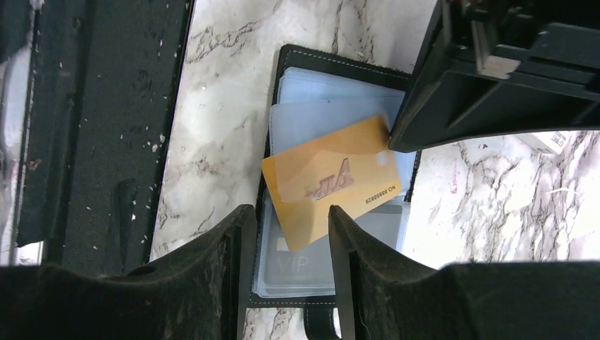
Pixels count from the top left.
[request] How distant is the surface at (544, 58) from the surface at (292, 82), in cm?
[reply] 11.3 centimeters
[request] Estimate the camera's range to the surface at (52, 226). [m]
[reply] 0.155 meters
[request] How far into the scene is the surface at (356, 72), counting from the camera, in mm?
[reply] 180 millimeters
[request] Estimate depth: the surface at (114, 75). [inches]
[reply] 5.9 inches
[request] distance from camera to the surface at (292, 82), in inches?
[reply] 6.7 inches
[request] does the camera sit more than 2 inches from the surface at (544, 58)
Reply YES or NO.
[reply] YES
